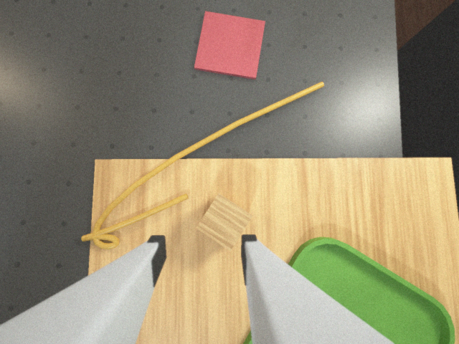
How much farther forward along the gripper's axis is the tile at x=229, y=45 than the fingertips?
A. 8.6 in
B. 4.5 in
A
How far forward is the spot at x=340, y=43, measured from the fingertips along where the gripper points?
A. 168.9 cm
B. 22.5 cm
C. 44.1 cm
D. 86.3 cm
B
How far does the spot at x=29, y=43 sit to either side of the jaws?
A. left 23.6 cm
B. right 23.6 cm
A
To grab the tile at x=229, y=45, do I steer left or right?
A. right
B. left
A
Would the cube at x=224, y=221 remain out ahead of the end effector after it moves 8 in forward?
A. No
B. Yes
A
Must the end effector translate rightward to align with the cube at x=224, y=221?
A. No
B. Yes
B
